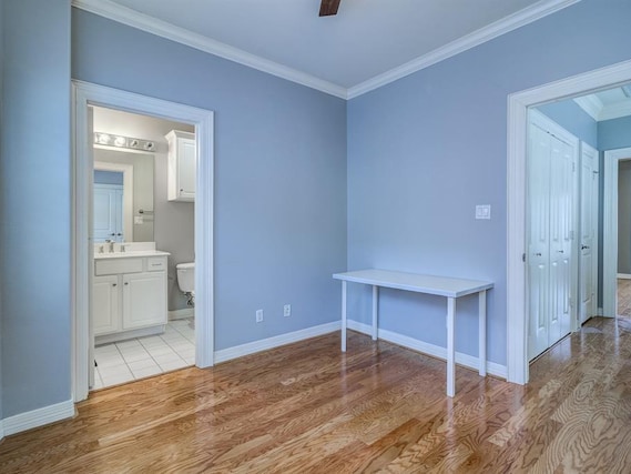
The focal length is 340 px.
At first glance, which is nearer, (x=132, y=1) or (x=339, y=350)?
(x=132, y=1)

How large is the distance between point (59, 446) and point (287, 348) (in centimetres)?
183

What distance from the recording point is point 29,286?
1920mm

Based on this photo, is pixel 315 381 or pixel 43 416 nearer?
pixel 43 416

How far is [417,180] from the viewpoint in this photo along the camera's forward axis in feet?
10.5

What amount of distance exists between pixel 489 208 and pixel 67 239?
9.58 ft

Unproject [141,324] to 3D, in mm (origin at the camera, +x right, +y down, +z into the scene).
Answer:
(-1819, 915, 3557)

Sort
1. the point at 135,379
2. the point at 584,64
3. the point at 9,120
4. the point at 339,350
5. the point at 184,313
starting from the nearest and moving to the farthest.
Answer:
the point at 9,120 → the point at 584,64 → the point at 135,379 → the point at 339,350 → the point at 184,313

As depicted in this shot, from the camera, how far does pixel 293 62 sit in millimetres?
3148

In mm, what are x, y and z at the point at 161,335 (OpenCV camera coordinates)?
(-1665, 1066, 3680)

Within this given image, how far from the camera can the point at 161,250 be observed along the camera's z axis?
4.19 meters

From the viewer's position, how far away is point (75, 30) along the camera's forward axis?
2.20 m

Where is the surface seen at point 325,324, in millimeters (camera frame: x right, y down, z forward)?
(107, 949, 3719)

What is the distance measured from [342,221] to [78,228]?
8.13 feet

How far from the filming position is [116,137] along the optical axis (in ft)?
12.7

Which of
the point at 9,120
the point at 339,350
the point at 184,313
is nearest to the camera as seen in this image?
the point at 9,120

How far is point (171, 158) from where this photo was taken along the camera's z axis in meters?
4.15

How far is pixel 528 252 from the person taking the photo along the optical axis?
2632 mm

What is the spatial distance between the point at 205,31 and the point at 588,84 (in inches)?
105

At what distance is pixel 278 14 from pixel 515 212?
2.21m

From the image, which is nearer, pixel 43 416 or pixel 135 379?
pixel 43 416

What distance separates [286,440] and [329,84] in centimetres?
323

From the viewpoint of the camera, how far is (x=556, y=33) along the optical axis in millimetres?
2318
